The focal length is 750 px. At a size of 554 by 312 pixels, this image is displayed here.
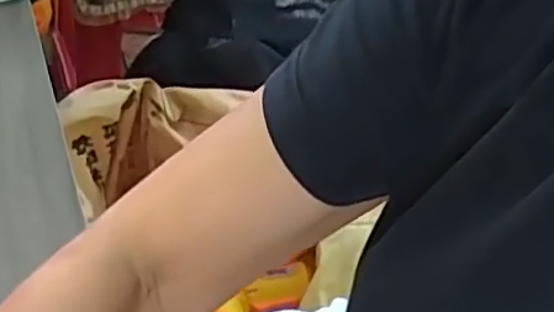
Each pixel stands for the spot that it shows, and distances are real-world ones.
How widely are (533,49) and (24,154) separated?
428mm

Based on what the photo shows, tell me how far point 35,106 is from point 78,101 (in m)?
0.250

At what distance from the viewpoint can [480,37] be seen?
24.7 cm

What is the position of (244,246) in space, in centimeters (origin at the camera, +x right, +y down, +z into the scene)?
(-1.4, 3.9, 32.0)

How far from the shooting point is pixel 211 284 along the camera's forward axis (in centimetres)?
33.6

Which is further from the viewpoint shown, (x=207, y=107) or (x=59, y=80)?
(x=59, y=80)

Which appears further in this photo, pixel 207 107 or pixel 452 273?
pixel 207 107

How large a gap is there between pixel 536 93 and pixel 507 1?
3.1 cm

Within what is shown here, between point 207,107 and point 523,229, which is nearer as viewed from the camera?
point 523,229

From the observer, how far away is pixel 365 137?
28.3 centimetres

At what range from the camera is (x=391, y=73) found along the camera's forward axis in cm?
27.0

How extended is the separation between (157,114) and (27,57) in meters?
0.287

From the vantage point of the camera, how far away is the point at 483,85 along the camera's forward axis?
0.819 feet

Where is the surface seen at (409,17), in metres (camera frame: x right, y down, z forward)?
(0.045, -0.048, 0.266)

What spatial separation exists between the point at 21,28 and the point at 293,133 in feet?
1.425

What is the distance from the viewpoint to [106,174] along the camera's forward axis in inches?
36.99

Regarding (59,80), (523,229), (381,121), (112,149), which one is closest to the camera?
(523,229)

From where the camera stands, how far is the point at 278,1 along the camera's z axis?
109.6 centimetres

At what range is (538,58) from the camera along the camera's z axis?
0.234 metres

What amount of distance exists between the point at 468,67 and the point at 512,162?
35mm

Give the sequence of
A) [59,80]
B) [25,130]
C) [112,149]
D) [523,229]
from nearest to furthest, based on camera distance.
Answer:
1. [523,229]
2. [25,130]
3. [112,149]
4. [59,80]

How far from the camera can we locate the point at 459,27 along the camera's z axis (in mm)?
249

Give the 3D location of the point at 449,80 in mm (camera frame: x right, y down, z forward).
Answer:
(57, -25, 257)
